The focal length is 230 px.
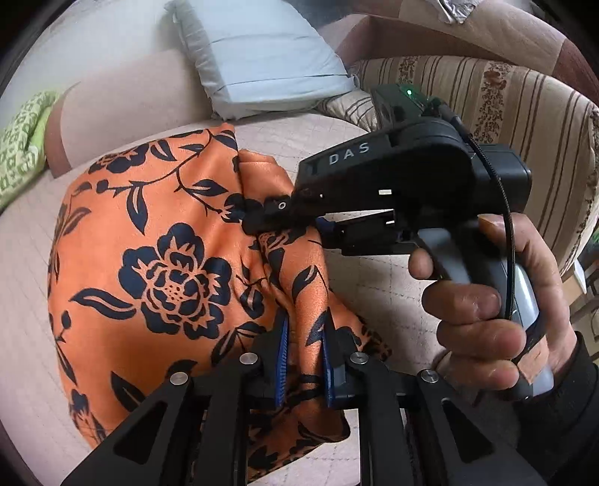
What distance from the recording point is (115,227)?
0.354 ft

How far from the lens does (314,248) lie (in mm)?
135

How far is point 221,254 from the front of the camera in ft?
0.471

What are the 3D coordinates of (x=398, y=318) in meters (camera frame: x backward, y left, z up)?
(-0.222, -0.102, -0.069)

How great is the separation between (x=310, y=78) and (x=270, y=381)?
53.0 cm

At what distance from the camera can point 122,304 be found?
98 mm

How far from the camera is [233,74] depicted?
1.160 feet

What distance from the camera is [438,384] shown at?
6.2 centimetres

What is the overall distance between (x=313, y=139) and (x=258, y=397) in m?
0.475

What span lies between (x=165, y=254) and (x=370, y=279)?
8.05 inches

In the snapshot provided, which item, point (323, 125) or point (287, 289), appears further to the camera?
point (323, 125)

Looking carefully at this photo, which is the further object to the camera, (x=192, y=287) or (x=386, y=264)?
(x=386, y=264)

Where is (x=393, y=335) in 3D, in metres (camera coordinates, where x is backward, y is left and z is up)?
(-0.211, -0.093, -0.083)

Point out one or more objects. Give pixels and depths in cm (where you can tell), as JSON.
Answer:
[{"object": "light blue pillow", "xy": [262, 60], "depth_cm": 34.6}, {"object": "green patterned cloth", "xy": [23, 146]}, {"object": "quilted pink sofa seat", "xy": [389, 284], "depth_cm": 24.7}, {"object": "striped cushion", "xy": [524, 112]}]

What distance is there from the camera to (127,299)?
101mm

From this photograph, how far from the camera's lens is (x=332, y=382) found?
0.244 feet

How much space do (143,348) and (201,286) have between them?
0.172 ft

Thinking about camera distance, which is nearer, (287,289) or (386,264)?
(287,289)
